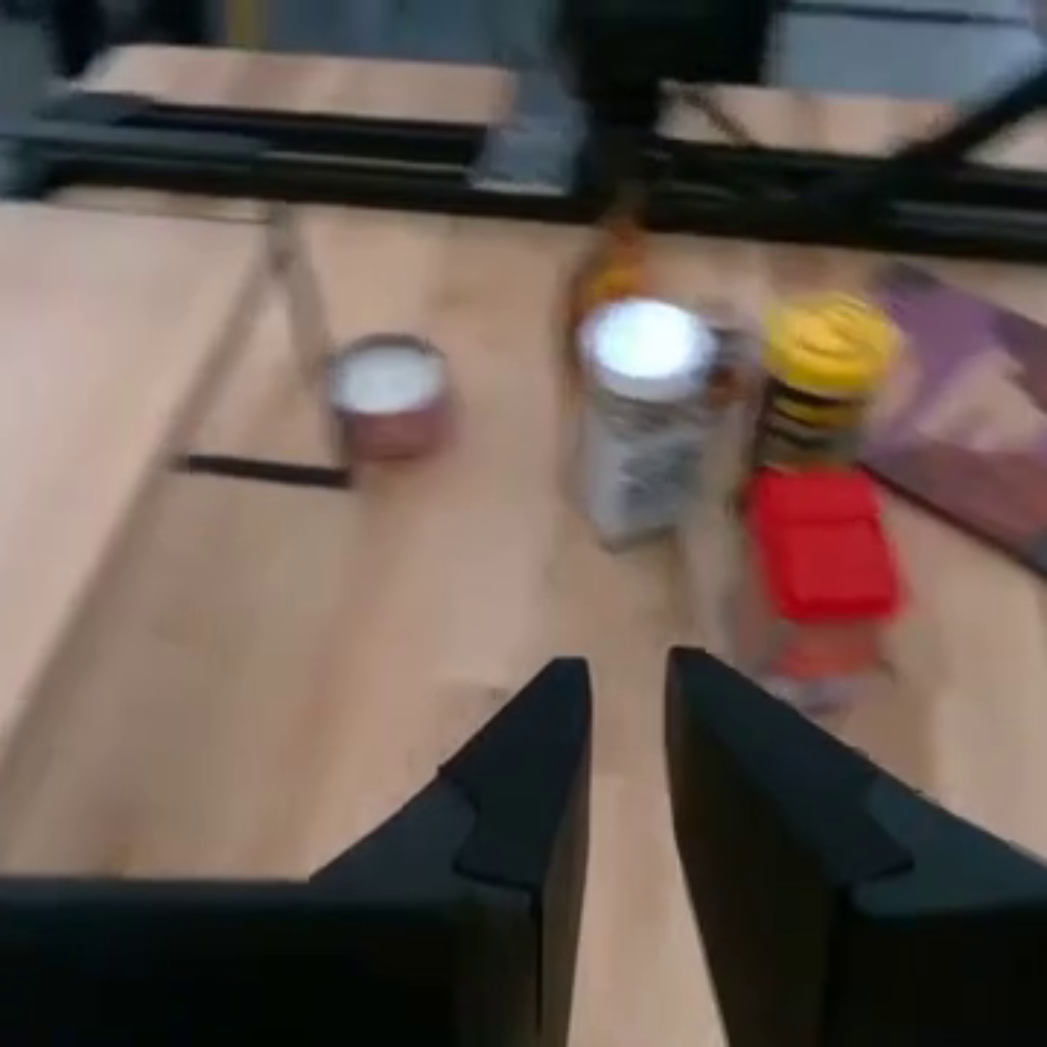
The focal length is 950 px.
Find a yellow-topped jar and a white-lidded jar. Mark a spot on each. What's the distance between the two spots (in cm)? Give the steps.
Yellow-topped jar: pixel (829, 348), depth ≈ 35.7 cm
White-lidded jar: pixel (648, 345), depth ≈ 36.0 cm
Offset across the image ≈ 6.8 cm
Depth offset = 36.0 - 35.7 = 0.3 cm
Distance = √(offset across the image² + depth offset²) = √(6.8² + 0.3²) = 6.8 cm
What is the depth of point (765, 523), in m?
0.344
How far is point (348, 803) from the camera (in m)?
0.363
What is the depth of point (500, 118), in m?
0.639
